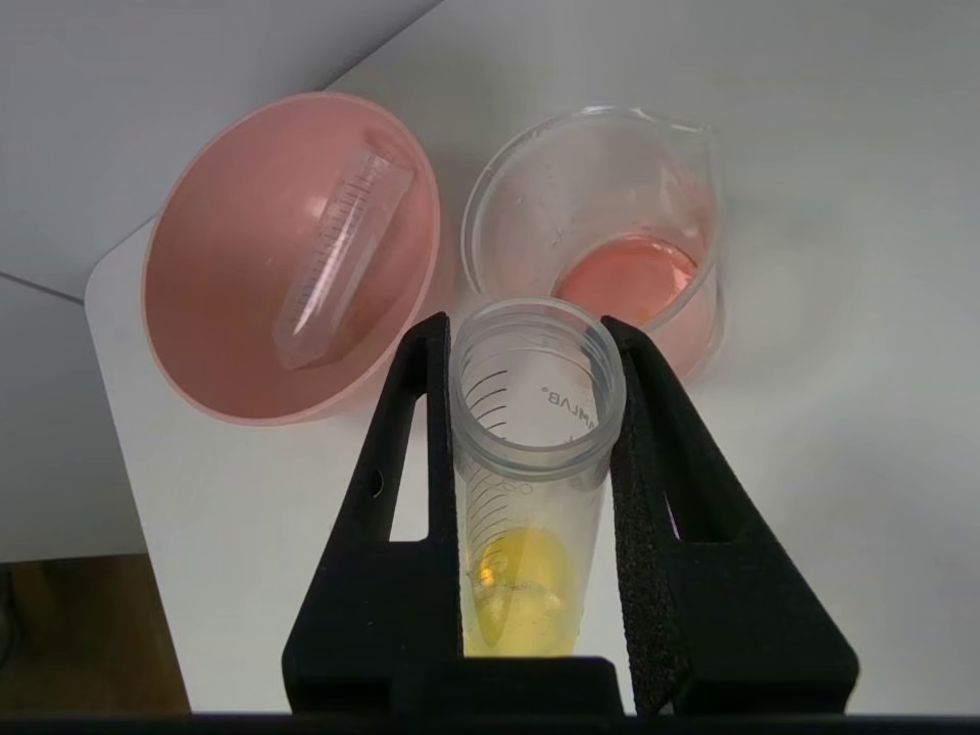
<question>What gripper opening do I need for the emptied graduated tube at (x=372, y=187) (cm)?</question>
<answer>I'd estimate 2.7 centimetres.</answer>
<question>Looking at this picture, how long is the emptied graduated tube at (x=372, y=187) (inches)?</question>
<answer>around 4.4 inches</answer>
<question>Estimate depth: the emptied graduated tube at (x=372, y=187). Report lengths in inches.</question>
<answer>Roughly 12.2 inches from the viewpoint.</answer>
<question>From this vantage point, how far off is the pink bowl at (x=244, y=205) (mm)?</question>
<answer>I'd estimate 332 millimetres.</answer>
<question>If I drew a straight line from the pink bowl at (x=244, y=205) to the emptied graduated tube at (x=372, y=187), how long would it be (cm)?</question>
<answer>I get 7.1 centimetres.</answer>
